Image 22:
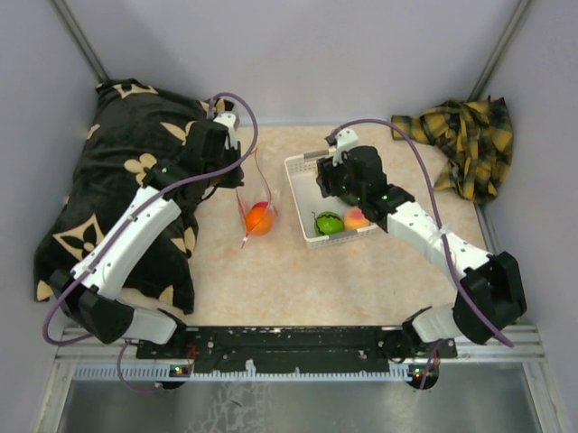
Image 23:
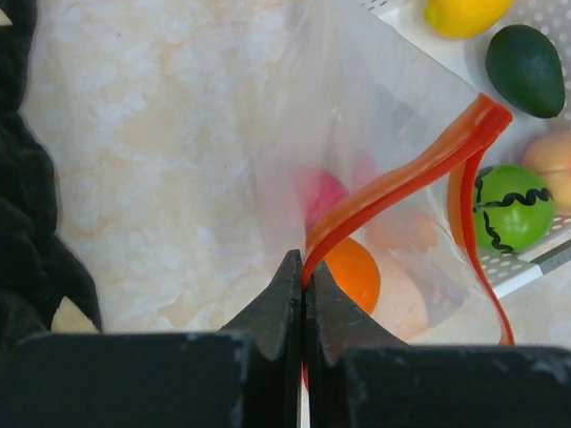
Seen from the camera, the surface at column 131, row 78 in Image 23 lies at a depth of 39.5 centimetres.
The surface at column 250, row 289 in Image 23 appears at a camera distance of 40.3 centimetres.
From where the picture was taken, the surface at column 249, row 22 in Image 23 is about 40.3 centimetres away.
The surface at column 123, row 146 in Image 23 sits 39.4 centimetres from the camera.
